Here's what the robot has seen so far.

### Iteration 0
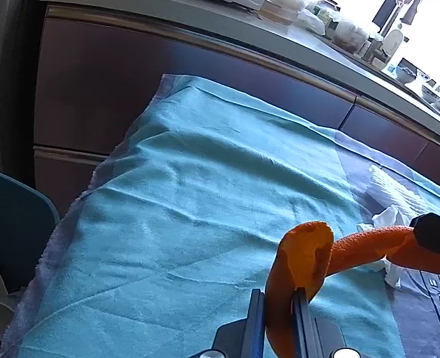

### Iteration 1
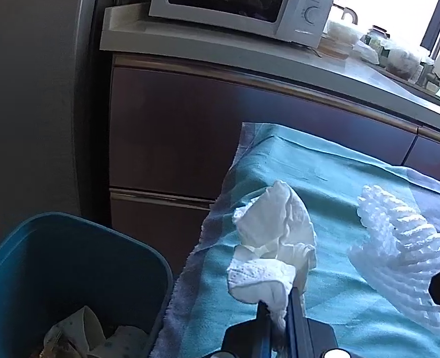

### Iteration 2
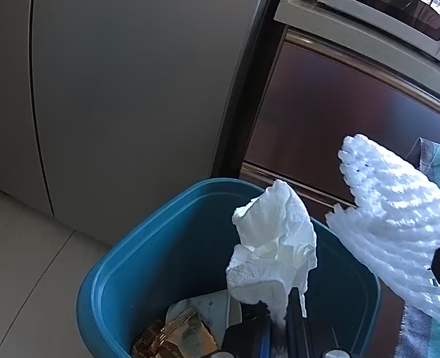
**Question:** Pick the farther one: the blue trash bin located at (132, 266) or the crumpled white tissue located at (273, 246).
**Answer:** the blue trash bin

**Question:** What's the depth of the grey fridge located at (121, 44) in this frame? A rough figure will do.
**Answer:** around 55 centimeters

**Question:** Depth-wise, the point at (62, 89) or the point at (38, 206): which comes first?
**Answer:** the point at (62, 89)

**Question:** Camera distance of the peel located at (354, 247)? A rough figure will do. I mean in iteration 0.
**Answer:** around 13 centimeters

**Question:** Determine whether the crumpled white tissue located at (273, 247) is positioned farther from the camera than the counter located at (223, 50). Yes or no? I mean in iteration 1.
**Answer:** no

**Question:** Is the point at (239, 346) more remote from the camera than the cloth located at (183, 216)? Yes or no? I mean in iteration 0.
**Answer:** no

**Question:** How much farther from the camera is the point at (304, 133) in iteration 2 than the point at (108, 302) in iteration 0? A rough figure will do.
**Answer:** 49 centimeters

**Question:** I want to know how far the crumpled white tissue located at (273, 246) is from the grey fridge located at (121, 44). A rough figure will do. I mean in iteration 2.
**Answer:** around 56 centimeters

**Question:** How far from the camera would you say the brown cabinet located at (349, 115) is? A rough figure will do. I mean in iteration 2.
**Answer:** around 58 centimeters

